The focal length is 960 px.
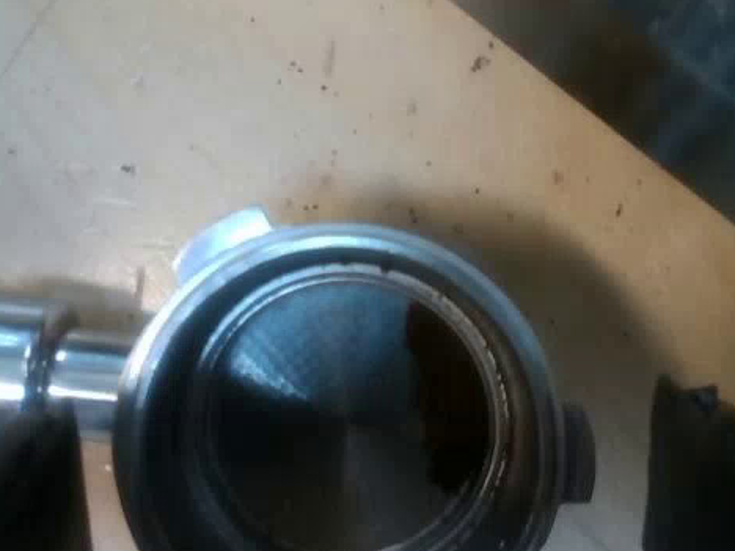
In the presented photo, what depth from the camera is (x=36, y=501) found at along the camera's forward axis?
10.1 centimetres

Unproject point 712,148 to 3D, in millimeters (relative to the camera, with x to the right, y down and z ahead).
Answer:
(42, -16, 120)

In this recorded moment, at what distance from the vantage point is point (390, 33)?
0.161m

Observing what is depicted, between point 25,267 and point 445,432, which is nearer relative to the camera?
point 445,432

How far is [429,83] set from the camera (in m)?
0.161

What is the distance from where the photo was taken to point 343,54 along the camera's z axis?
0.532 feet

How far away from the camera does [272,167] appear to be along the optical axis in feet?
0.539

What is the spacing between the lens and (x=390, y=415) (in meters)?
0.143

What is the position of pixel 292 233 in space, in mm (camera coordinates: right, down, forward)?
(-10, -6, 130)

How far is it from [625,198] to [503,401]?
44 mm

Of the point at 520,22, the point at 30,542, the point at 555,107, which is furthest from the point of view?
the point at 555,107

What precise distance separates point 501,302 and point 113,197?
0.074 meters

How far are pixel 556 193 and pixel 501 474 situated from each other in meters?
0.049

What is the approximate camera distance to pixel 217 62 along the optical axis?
6.46 inches

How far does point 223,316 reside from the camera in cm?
13.7

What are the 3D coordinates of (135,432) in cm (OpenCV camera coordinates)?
(-3.1, 2.1, 12.8)

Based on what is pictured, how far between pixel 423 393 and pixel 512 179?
0.136ft

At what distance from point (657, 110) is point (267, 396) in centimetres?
6.8

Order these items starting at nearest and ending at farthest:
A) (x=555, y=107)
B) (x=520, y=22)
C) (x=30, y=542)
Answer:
1. (x=30, y=542)
2. (x=520, y=22)
3. (x=555, y=107)

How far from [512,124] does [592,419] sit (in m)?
0.051

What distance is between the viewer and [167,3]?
0.539 feet

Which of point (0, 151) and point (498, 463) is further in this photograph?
point (0, 151)

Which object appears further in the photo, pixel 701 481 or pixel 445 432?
pixel 445 432
